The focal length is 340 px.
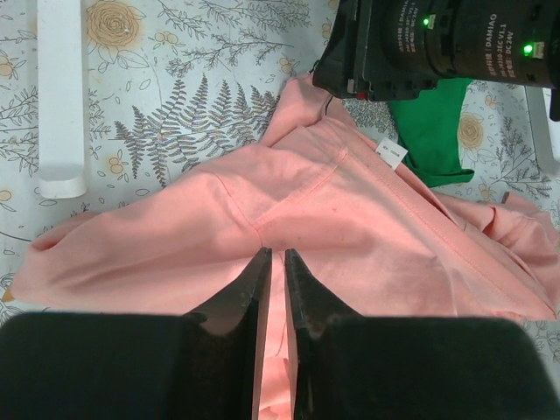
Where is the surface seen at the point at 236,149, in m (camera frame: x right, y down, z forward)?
(-0.040, -0.058, 0.299)

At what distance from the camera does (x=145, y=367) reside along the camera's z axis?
0.03m

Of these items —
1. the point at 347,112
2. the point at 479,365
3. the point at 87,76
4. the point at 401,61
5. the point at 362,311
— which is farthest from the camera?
the point at 347,112

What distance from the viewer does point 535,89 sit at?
394 millimetres

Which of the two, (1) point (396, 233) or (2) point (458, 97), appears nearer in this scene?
(1) point (396, 233)

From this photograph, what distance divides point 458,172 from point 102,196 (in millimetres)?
315

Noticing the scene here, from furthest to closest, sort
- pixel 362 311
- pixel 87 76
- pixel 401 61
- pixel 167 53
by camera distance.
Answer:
pixel 167 53
pixel 87 76
pixel 362 311
pixel 401 61

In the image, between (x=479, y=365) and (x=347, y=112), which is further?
(x=347, y=112)

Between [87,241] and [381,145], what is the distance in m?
0.25

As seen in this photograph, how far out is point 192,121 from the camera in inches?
11.45

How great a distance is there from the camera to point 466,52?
0.17 m

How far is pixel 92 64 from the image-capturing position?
0.27 metres

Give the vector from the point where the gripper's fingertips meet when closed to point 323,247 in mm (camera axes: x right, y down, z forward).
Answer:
(36, 7, 120)

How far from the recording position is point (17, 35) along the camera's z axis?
262 millimetres

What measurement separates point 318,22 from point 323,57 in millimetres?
78

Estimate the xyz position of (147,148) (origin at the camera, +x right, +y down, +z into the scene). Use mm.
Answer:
(-111, -55, 278)

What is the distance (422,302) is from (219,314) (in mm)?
228

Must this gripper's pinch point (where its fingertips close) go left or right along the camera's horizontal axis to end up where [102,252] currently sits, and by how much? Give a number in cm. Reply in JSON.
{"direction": "left", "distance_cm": 11.9}

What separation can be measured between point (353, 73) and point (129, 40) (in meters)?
0.19

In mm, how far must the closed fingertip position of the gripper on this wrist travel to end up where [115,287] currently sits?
130

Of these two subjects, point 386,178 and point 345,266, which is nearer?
point 345,266

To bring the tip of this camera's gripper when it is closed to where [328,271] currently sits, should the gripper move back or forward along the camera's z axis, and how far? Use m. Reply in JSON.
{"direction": "forward", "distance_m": 0.101}

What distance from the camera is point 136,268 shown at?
235mm

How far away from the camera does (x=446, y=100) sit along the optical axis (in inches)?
13.58

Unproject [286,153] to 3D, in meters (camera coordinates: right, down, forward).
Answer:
(0.003, -0.048, 0.268)

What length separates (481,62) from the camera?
0.552ft

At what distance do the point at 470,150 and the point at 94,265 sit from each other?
14.86 inches
